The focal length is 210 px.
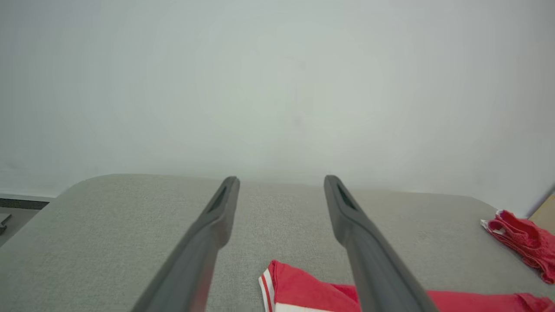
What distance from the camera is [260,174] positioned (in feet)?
2.45

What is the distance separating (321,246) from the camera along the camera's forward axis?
329mm

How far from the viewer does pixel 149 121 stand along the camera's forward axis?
620 millimetres

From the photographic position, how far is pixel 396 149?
0.76 metres

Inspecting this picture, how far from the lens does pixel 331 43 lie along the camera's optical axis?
22.92 inches

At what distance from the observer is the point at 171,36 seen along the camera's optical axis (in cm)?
52.8

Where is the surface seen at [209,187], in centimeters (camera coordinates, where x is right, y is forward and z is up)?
(-14.0, 43.1, -4.5)

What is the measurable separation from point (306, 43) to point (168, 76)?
39.1cm

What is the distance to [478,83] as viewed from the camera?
26.87 inches

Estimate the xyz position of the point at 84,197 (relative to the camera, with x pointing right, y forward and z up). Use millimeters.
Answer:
(-344, 362, -57)

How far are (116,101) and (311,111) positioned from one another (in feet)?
1.86

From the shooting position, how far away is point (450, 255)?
1.165 feet

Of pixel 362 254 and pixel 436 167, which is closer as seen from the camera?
pixel 362 254

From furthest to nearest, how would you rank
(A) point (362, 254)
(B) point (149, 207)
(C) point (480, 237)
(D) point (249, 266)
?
(C) point (480, 237) → (B) point (149, 207) → (D) point (249, 266) → (A) point (362, 254)

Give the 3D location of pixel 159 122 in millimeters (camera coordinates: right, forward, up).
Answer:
(-355, 625, 129)

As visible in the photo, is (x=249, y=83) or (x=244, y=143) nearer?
(x=249, y=83)

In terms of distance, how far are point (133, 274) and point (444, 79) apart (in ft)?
3.03

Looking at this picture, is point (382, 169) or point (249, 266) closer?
point (249, 266)

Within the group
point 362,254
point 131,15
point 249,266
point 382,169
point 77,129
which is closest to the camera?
point 362,254

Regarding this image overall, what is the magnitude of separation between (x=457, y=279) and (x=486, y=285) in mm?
51

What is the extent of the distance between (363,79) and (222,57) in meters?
0.42

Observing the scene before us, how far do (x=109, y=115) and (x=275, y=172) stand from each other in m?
0.54

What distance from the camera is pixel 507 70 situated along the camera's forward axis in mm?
670
